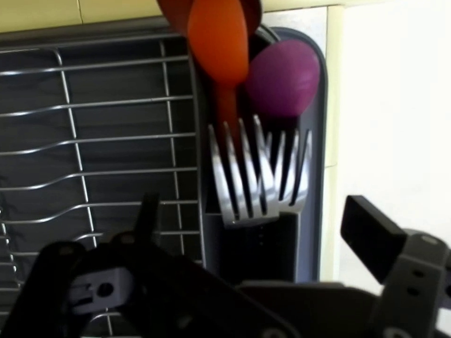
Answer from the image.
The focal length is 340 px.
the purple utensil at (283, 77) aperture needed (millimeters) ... 32
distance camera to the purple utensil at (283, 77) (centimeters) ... 15
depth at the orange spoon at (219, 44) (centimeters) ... 15
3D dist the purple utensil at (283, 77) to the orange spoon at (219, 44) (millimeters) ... 31
